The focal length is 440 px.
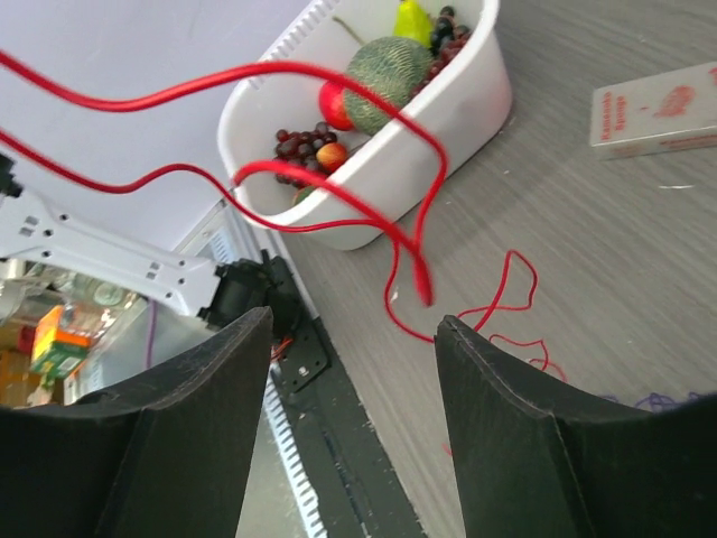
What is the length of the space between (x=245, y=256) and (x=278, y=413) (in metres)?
0.261

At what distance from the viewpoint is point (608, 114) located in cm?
41.7

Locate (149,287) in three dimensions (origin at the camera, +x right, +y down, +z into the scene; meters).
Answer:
(-0.206, 0.018, 0.427)

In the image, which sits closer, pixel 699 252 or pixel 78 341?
pixel 699 252

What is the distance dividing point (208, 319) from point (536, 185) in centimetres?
37.7

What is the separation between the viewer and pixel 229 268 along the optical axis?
18.82 inches

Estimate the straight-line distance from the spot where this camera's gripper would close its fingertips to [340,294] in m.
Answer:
0.417

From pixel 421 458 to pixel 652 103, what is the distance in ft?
1.312

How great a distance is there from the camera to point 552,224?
0.440m

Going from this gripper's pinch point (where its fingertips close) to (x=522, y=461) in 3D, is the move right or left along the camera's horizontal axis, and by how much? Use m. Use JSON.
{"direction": "right", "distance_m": 0.029}

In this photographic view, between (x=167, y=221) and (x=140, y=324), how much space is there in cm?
20.4

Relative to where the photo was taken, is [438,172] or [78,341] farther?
[78,341]

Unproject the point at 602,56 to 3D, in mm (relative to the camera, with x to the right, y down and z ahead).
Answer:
(263, -230, 471)

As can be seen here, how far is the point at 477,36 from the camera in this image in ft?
1.253

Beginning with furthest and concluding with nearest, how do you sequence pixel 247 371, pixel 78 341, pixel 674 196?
pixel 78 341
pixel 674 196
pixel 247 371

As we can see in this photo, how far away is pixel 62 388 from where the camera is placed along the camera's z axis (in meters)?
0.911

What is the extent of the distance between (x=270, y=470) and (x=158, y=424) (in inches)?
20.48

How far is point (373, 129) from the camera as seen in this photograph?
52.4 centimetres

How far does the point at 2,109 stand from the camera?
56.1 centimetres

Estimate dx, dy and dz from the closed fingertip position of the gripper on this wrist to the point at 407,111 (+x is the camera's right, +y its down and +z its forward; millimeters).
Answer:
(46, -161, 251)

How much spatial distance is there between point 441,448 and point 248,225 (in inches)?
18.51

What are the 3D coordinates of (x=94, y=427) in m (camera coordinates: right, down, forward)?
(-0.031, 0.018, 0.050)

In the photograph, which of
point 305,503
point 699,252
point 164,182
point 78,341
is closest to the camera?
point 699,252

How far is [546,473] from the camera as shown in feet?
0.203

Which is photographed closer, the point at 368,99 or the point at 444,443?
the point at 444,443

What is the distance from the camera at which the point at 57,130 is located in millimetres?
604

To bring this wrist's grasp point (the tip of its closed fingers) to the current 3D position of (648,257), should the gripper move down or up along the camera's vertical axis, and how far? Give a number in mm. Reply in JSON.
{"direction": "up", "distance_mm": 28}
